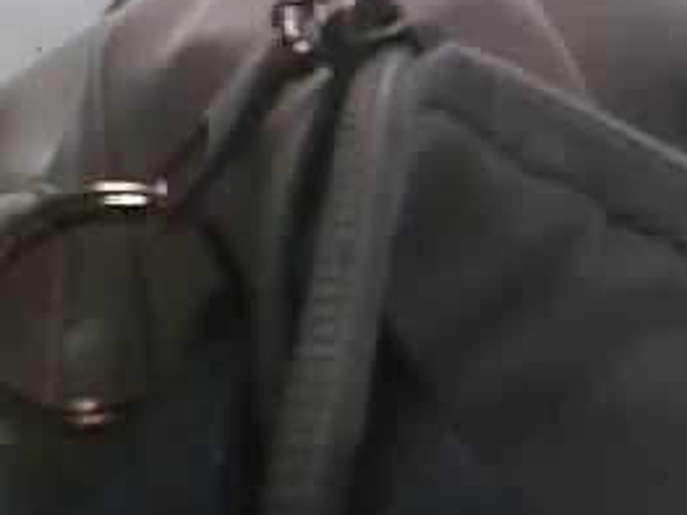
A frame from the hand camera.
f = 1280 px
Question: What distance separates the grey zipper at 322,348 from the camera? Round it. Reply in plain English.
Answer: Relative to the camera, the grey zipper at 322,348 sits at a depth of 4 in.

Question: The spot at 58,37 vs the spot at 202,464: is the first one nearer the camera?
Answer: no

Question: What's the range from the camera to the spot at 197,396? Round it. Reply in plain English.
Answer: The range from the camera to the spot at 197,396 is 4 in.

